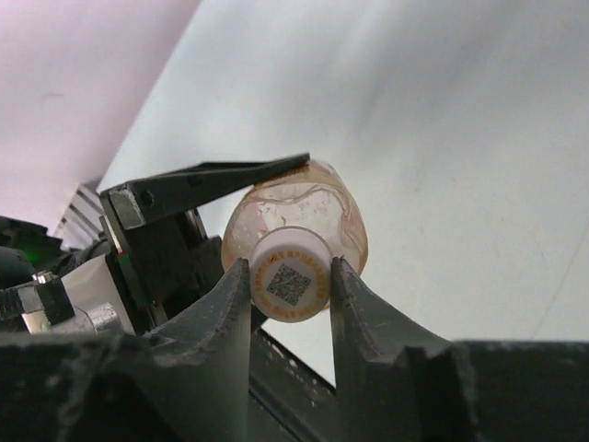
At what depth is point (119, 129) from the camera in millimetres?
740

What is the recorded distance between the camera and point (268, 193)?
17.5 cm

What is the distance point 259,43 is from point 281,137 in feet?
0.580

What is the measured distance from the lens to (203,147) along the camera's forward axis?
59.4 cm

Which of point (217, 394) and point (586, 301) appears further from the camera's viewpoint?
point (586, 301)

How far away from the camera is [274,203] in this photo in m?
0.170

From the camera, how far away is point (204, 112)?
61.4cm

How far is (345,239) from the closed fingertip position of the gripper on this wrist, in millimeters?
30

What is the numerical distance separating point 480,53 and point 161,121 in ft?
1.601

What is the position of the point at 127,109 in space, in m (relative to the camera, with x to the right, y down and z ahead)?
(-0.312, -0.208, 0.736)

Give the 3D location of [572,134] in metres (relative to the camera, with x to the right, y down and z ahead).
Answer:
(0.252, -0.078, 0.355)

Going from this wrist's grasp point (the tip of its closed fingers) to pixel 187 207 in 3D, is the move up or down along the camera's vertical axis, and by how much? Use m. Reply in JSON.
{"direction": "up", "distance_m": 0.025}

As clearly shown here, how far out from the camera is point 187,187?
0.212 meters

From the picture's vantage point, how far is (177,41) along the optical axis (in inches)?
29.47

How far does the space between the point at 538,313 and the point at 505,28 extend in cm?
29.3

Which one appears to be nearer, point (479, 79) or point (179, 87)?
point (479, 79)

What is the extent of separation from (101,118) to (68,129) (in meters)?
0.059

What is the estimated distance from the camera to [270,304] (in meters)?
0.139

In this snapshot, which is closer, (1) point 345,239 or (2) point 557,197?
(1) point 345,239

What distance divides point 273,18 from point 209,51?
0.125 m

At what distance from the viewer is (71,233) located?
0.704 metres

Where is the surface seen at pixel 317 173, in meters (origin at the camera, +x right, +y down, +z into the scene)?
(0.012, -0.024, 0.205)

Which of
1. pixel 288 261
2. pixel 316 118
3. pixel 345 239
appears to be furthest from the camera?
pixel 316 118

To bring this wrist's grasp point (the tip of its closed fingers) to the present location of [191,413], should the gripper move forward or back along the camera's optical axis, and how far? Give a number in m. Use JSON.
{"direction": "back", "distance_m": 0.084}

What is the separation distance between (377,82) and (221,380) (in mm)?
450

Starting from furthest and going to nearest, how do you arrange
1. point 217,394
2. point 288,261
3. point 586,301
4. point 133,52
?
1. point 133,52
2. point 586,301
3. point 288,261
4. point 217,394

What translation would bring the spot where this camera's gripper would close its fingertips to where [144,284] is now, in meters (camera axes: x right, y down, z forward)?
(-0.074, 0.013, 0.046)
